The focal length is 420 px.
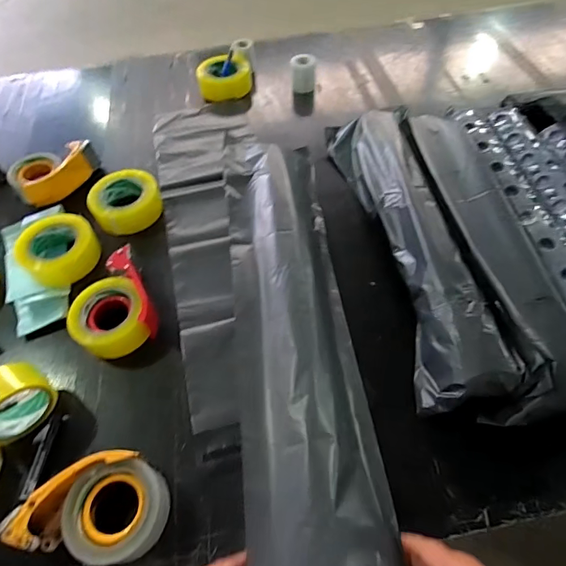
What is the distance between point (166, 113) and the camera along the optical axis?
1029 millimetres

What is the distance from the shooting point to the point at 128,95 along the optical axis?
1076 mm

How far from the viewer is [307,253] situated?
2.247ft

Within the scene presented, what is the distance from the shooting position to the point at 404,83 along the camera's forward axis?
40.96 inches

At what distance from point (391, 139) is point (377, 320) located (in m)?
0.365

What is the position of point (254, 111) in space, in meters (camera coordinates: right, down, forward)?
(-0.069, -0.414, 1.018)

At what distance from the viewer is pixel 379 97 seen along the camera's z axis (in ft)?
3.364

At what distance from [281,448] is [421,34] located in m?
1.253

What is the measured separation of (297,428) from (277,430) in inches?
0.92

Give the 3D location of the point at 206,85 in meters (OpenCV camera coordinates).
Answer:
(-0.193, -0.497, 1.061)

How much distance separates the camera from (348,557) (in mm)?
426

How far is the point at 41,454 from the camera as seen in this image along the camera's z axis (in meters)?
0.557

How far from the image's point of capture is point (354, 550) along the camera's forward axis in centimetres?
43.4

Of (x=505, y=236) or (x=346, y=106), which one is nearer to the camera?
(x=505, y=236)

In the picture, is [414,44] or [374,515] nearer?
[374,515]

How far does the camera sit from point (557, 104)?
84.2cm

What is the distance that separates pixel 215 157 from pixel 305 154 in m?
0.197

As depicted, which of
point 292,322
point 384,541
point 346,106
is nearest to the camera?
point 384,541

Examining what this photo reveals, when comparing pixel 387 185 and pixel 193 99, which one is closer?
pixel 387 185

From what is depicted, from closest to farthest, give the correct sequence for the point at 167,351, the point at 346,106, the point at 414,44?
the point at 167,351
the point at 346,106
the point at 414,44

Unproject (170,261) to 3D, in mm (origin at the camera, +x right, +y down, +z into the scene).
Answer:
(-203, -39, 756)

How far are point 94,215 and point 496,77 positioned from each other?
3.299 feet

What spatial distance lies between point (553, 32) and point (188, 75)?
3.406 feet
